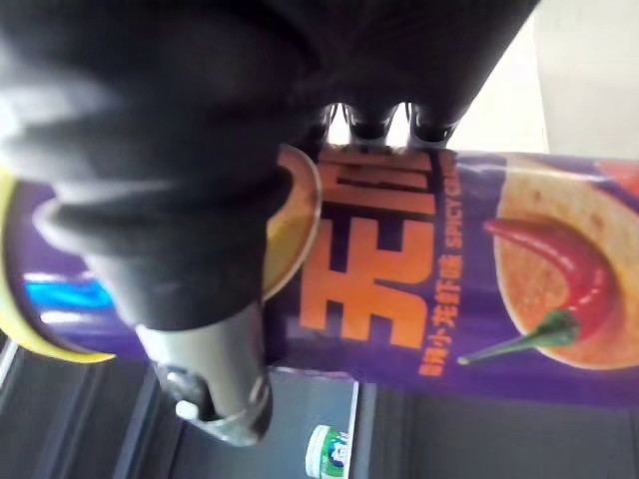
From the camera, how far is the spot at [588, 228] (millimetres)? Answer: 79
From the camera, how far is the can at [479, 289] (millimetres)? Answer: 78
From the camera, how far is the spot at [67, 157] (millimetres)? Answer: 43
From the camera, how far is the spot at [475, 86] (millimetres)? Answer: 77
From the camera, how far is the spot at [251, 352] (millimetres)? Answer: 74
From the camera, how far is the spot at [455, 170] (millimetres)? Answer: 89
